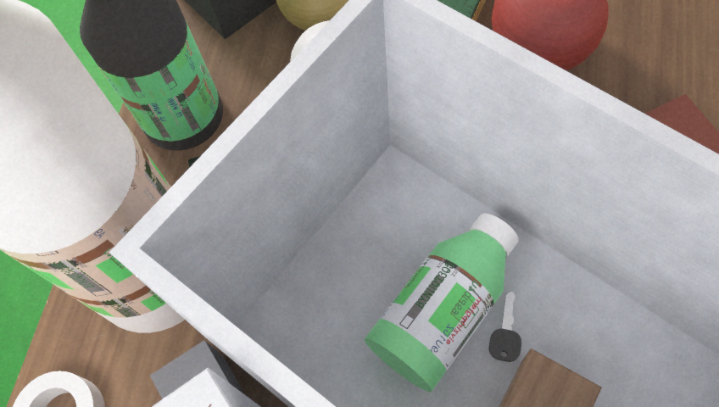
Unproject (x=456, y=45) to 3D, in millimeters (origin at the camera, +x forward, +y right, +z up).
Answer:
(357, 50, 82)

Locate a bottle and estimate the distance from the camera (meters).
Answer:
[444, 303], 0.407 meters

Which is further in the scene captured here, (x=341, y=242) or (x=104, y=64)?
(x=341, y=242)

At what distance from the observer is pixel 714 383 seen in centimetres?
42.7

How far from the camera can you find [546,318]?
17.73 inches

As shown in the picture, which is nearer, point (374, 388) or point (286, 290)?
point (374, 388)

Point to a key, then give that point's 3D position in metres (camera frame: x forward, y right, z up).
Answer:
(506, 335), at (0.444, 0.095, -0.085)

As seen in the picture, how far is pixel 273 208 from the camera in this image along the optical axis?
0.403 metres

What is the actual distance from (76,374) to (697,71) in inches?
19.68

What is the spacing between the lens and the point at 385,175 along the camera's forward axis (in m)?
0.501

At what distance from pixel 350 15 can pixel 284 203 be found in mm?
119

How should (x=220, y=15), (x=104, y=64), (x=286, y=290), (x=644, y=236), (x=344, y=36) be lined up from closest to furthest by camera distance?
1. (x=344, y=36)
2. (x=644, y=236)
3. (x=104, y=64)
4. (x=286, y=290)
5. (x=220, y=15)

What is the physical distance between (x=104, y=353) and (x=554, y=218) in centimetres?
31.0

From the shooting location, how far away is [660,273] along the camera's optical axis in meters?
0.402

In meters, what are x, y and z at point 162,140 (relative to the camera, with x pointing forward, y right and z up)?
(0.513, -0.147, 0.047)

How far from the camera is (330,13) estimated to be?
52.1cm

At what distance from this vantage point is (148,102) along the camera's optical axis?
18.25 inches

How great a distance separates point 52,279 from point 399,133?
24.4 cm

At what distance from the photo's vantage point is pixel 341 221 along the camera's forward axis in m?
0.489
